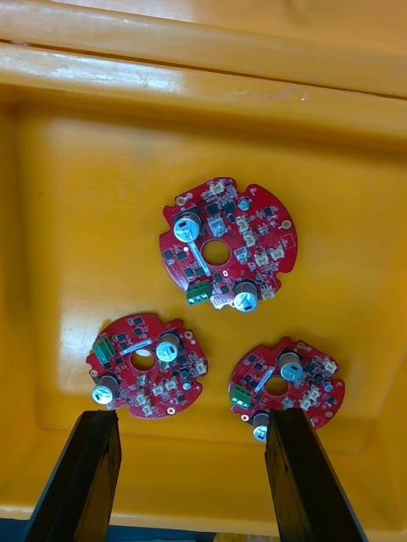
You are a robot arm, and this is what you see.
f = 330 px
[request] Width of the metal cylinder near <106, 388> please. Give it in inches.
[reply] Best guess: 0.6 in.
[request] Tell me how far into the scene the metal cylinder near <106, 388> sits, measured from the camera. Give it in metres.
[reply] 0.260 m.
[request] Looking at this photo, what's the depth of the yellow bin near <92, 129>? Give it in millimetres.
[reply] The camera is 203 mm from the yellow bin near <92, 129>.
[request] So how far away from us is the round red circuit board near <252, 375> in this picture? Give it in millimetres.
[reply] Maybe 270 mm.
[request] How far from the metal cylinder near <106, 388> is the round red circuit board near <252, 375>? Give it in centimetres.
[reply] Straight line: 11.7 cm.
